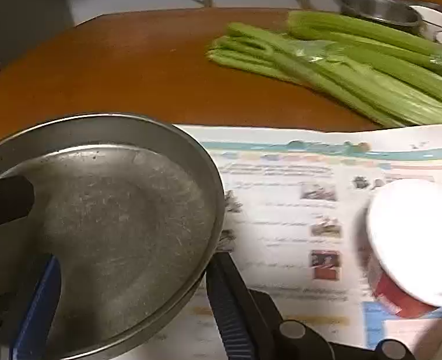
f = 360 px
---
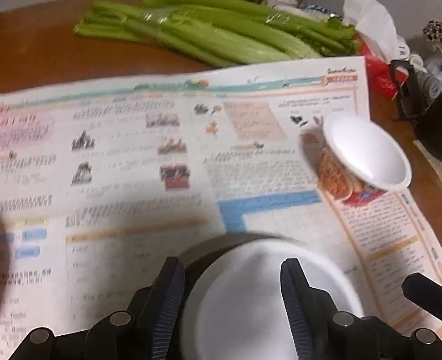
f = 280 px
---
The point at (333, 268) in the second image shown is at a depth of 15.5 cm.
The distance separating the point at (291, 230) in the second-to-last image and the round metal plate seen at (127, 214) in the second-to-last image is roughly 16.8 cm.
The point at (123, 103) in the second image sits 29.1 cm from the camera.
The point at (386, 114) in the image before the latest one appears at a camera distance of 37.5 cm.
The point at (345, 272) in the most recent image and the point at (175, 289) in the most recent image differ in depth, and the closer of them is the point at (175, 289) in the most recent image.
